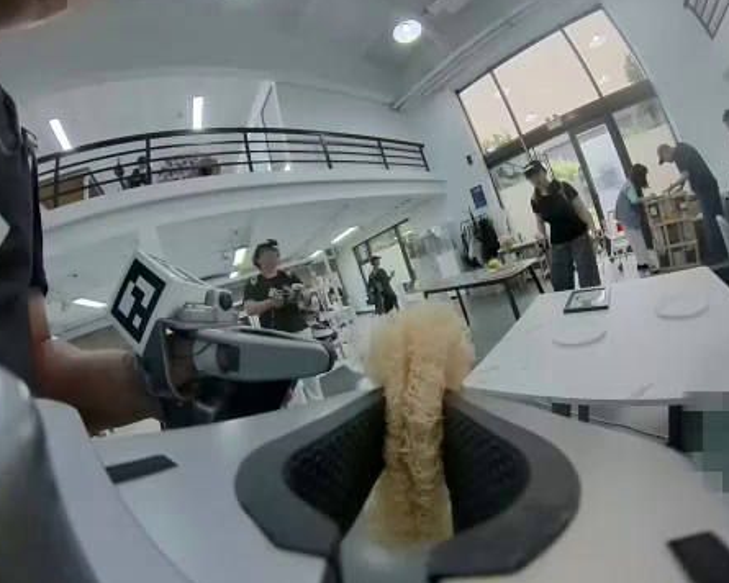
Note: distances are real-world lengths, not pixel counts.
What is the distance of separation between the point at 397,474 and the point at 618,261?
184.74 inches

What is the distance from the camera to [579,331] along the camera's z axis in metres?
0.525

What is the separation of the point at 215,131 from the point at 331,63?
102.77 inches

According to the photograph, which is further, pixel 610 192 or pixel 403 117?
pixel 403 117

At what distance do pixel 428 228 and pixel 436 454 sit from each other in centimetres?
572.1

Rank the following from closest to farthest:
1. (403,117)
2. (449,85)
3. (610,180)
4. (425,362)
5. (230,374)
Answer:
(425,362) → (230,374) → (610,180) → (449,85) → (403,117)

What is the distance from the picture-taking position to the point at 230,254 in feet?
15.147

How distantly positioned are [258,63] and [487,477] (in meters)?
5.169

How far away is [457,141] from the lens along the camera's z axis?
4.366 meters

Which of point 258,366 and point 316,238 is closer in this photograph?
point 258,366

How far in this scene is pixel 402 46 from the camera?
3710mm

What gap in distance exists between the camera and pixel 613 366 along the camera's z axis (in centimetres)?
34.0

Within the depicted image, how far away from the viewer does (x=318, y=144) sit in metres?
3.745

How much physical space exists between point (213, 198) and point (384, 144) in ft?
10.859

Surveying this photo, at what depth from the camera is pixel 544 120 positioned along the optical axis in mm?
3073

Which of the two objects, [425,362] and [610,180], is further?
[610,180]

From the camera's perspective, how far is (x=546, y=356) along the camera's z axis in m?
0.505

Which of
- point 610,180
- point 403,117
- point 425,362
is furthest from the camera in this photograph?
point 403,117

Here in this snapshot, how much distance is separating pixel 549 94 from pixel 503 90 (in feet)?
3.063

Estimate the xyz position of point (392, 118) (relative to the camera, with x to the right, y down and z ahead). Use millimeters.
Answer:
(480, -3798, 4702)

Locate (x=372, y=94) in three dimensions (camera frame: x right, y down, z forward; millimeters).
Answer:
(4, -4038, 4239)

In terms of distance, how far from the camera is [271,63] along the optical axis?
317.3cm

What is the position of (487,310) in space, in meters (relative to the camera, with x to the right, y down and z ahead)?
(1.797, 0.303, 3.351)
